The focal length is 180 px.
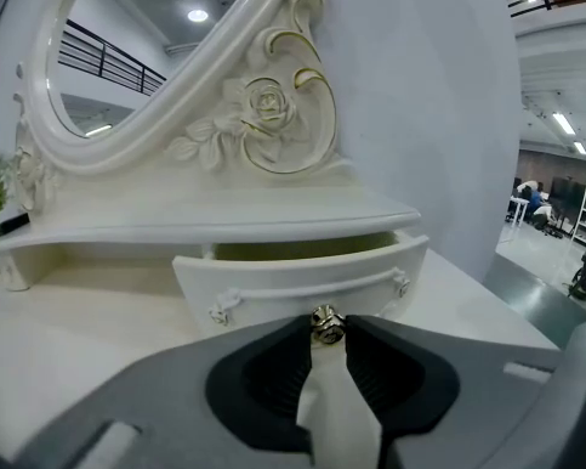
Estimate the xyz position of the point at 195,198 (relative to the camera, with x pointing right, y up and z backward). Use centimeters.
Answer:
(-11.0, 3.9, -19.9)

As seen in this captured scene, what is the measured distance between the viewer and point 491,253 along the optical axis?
383 millimetres

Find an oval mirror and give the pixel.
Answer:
(160, 30)

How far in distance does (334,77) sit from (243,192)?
0.706ft

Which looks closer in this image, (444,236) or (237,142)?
(237,142)

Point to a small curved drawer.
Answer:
(306,283)

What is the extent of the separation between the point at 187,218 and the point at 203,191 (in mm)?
116

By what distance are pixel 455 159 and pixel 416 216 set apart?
0.298 m

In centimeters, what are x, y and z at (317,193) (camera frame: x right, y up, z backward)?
(2.7, 4.7, -20.5)

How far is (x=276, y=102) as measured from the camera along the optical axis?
18.2 centimetres

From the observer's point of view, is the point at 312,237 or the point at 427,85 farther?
the point at 427,85

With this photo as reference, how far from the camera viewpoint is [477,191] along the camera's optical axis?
29.7 centimetres

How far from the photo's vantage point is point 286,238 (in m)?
0.114

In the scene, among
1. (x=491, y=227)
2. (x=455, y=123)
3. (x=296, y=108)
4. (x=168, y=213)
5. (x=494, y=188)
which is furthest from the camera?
(x=491, y=227)

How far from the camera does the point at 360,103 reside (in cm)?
23.1

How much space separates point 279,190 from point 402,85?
274 millimetres

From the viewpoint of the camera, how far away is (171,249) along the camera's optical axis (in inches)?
4.95

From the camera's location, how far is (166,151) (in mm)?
209

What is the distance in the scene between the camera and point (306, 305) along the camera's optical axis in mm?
106
